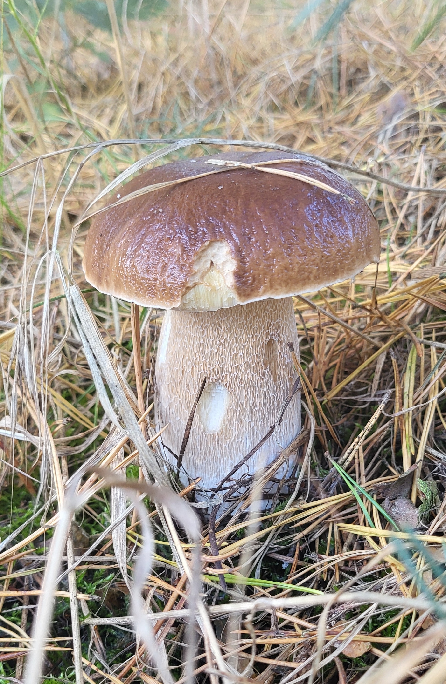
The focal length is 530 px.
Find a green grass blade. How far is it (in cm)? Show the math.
Pixel: (261, 583)
Endpoints: (204, 575), (322, 592)
Size in pixels = √((322 − 204)² + (592 − 575)²) = 119 px
Real size ≈ 4.3 cm
Distance = focal length × real size ÷ size in pixels = 530 × 4.3 ÷ 119 = 19.2 cm
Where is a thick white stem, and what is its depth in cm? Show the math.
Pixel: (229, 386)
Endpoints: (210, 486), (241, 306)
Size in pixels = √((241 − 210)² + (486 − 306)²) = 183 px
Real size ≈ 8.1 cm
Distance = focal length × real size ÷ size in pixels = 530 × 8.1 ÷ 183 = 23.5 cm
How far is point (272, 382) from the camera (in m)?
0.234
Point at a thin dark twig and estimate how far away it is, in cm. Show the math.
Pixel: (237, 484)
Endpoints: (214, 566), (299, 377)
Size in pixels = √((299 − 214)² + (566 − 377)²) = 207 px
Real size ≈ 8.7 cm
Distance = focal length × real size ÷ size in pixels = 530 × 8.7 ÷ 207 = 22.3 cm
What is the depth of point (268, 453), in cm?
23.6
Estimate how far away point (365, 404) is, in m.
0.269
